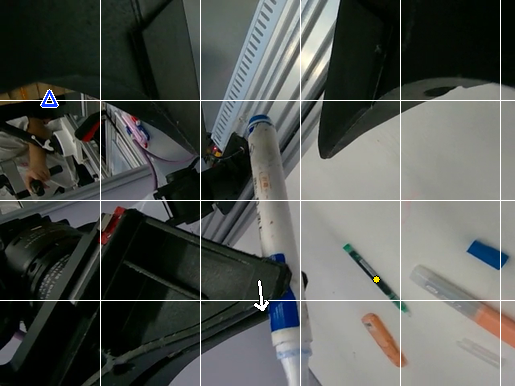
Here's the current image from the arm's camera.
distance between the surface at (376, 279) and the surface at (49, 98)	4.555 metres.
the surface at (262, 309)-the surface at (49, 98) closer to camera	The surface at (262, 309).
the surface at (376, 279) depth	0.429 metres.
